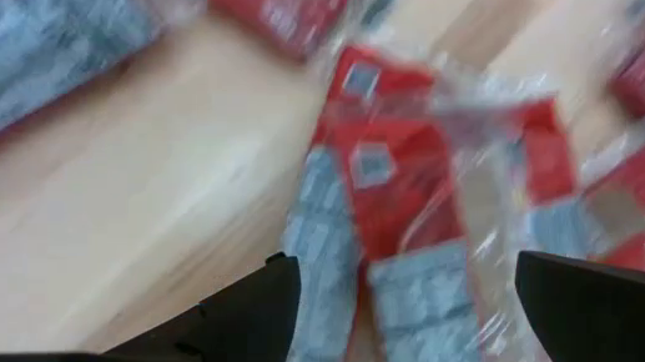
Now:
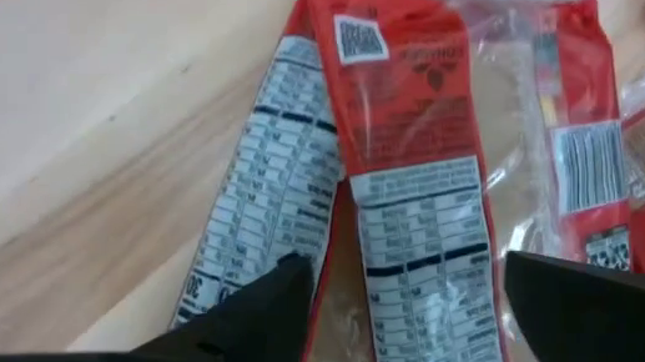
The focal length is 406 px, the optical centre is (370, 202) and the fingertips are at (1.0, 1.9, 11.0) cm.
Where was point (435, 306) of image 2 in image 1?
[435, 355]
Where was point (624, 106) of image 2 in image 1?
[585, 178]
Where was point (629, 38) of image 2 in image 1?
[589, 115]
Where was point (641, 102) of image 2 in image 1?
[599, 173]
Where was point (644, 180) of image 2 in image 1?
[605, 236]
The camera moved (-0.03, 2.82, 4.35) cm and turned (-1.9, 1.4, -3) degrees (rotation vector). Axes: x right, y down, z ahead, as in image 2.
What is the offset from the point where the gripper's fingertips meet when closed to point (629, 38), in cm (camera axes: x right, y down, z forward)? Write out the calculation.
Same point in image 1: (589, 115)
Lens distortion: small
With the camera's turn undone = (589, 115) rotated by (1.9, -1.4, 3) degrees = (582, 113)
Shift in y = 113 − 38 = 75 px
Pixels from centre = 113 − 202 = -89 px
Depth = (focal length × move down − pixels from centre × move ahead) / shift = (406 × 2.82 − (-89) × 4.35) / 75 = (1144.92 − (-387.15)) / 75 = 1532.07 / 75 = 20.4 cm
Right of the camera ≈ 13.2 cm
Down from the camera ≈ -8.4 cm
From the fingertips = (right, down, depth) − fingertips = (13.2, -8.4, 20.4) − (1.0, 1.9, 11.0) = (12.2, -10.3, 9.4) cm
Between the fingers? no
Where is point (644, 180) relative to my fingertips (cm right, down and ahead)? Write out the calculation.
Same point in image 1: (605, 236)
Lens distortion: small
With the camera's turn undone = (605, 236) rotated by (1.9, -1.4, 3) degrees = (590, 234)
Shift in x = 590 − 644 = -54 px
Pixels from centre = 590 − 370 = 220 px
Depth = (focal length × move right − pixels from centre × move ahead) / shift = (406 × (-0.03) − 220 × 4.35) / (-54) = (-12.18 − 957) / (-54) = -969.18 / (-54) = 17.9 cm
Right of the camera ≈ 12.3 cm
Down from the camera ≈ -1.0 cm
From the fingertips = (right, down, depth) − fingertips = (12.3, -1.0, 17.9) − (1.0, 1.9, 11.0) = (11.3, -2.9, 6.9) cm
Between the fingers? no
